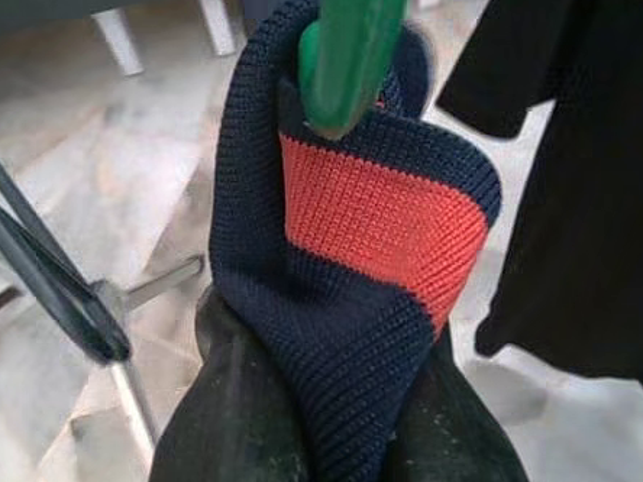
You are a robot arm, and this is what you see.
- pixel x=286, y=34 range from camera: 7.6 centimetres
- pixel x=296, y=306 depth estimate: 7.4 centimetres
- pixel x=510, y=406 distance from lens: 73.2 centimetres
